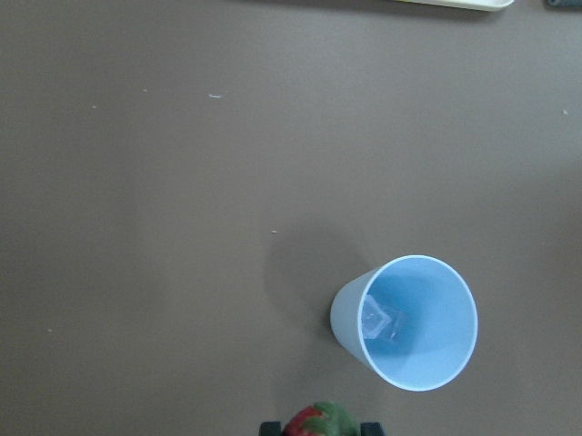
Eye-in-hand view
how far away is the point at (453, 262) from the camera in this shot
353 mm.
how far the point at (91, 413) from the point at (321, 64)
313 mm.
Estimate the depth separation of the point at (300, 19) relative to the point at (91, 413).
89 mm.
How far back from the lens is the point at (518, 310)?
359 mm.
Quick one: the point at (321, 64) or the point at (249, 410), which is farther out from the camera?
The point at (321, 64).
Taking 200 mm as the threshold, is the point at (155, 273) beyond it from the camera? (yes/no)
Yes.
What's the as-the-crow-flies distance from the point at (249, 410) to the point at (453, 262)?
200 mm.
